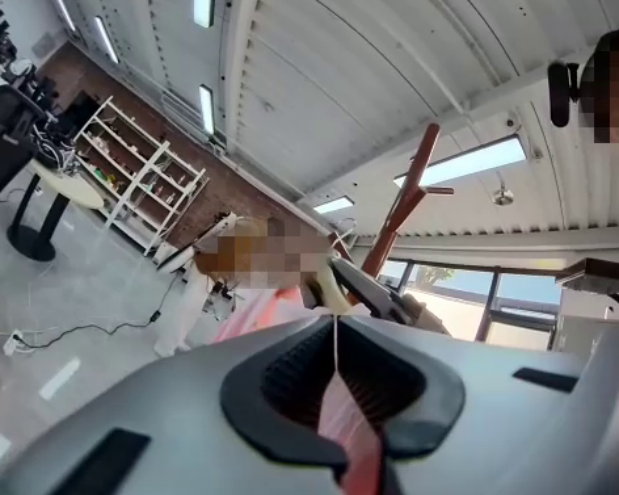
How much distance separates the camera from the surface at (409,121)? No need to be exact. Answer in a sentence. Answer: Along the camera's viewing axis, the surface at (409,121) is 1.4 m out.
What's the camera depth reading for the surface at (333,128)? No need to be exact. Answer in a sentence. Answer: The camera is separated from the surface at (333,128) by 2.1 m.
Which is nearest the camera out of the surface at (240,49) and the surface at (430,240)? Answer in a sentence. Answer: Of the surface at (240,49) and the surface at (430,240), the camera is closer to the surface at (240,49).
